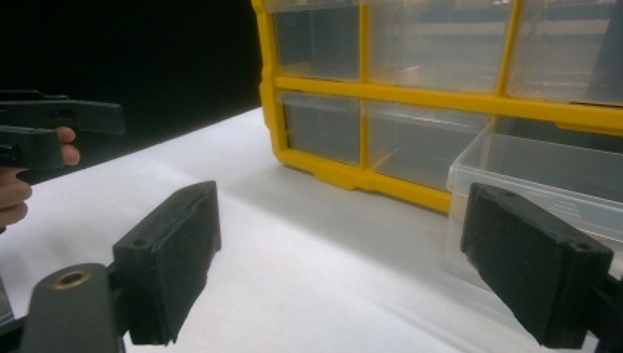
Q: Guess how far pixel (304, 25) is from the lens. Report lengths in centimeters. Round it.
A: Around 34 centimeters.
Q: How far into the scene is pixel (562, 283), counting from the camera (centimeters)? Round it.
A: Around 6 centimeters.
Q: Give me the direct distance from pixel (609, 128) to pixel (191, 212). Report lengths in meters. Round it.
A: Around 0.26 meters.
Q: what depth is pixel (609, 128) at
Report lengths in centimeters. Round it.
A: Around 21 centimeters.
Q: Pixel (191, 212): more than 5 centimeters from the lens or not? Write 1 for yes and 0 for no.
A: 1
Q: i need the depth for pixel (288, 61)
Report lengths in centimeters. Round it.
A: Around 37 centimeters.
